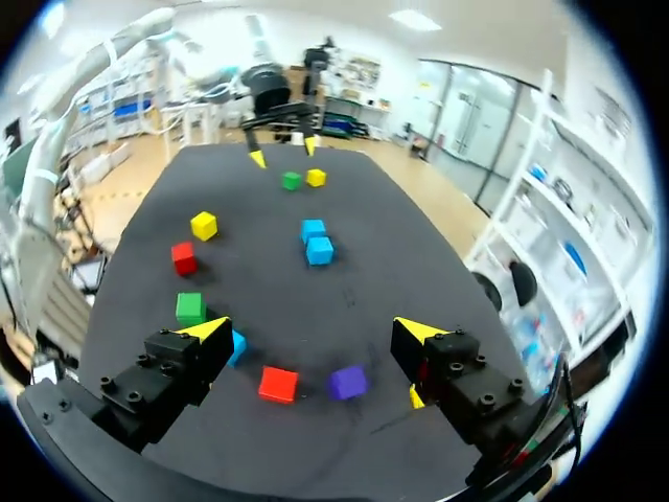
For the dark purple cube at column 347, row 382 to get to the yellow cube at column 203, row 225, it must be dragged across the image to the left.
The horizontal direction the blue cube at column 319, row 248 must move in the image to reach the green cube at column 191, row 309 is left.
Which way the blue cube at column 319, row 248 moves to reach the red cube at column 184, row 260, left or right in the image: left.
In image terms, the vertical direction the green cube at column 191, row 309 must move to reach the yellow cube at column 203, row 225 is up.
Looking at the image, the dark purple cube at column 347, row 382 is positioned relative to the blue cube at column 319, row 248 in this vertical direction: down.
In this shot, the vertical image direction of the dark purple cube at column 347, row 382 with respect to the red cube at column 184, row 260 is down.
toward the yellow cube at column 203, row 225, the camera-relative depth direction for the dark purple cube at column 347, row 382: farther
